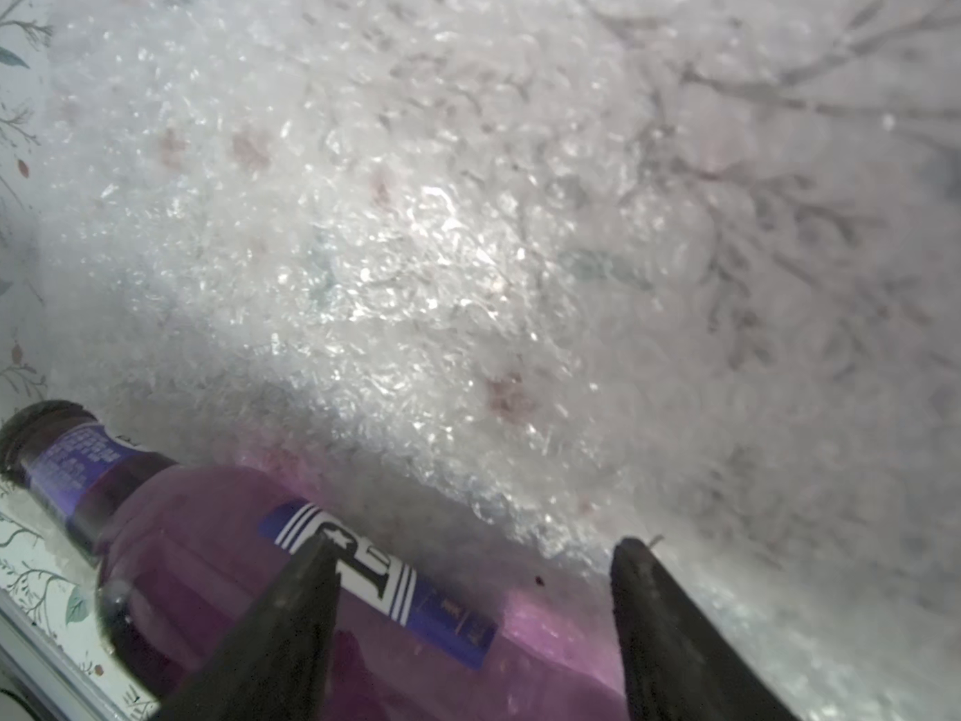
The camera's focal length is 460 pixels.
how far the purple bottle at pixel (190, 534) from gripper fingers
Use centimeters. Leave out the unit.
7.7
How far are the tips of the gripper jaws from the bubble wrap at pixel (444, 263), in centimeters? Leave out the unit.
6.6
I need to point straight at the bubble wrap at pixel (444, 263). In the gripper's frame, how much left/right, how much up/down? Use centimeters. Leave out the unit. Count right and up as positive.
-0.9, 4.2
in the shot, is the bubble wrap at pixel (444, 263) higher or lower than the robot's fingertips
higher
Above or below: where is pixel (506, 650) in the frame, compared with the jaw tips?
below
